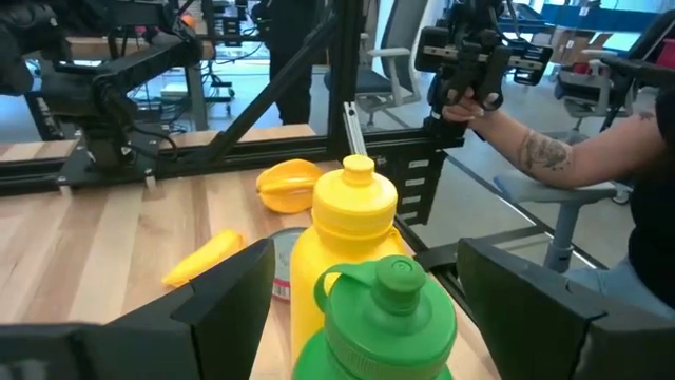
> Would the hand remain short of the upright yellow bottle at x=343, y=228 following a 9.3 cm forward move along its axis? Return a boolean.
false
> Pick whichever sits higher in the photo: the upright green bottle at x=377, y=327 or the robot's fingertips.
the robot's fingertips
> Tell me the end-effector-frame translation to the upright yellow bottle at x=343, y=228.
0.8 cm to the left, 2.5 cm down, 6.9 cm forward
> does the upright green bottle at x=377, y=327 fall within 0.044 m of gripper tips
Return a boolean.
true
